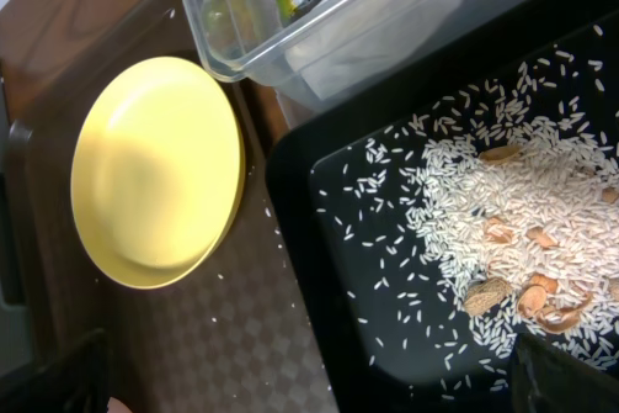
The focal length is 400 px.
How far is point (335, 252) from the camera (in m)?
0.261
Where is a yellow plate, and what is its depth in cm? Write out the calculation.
Pixel: (158, 164)
Edges: (157, 58), (157, 286)
Size in pixels = 286 - 58 = 228 px
Real size ≈ 18.1 cm
Depth = focal length · real size / size in pixels = 400 · 18.1 / 228 = 31.8 cm
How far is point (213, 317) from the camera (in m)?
0.303
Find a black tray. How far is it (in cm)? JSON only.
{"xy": [396, 411], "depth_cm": 23.8}
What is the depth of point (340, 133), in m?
0.248
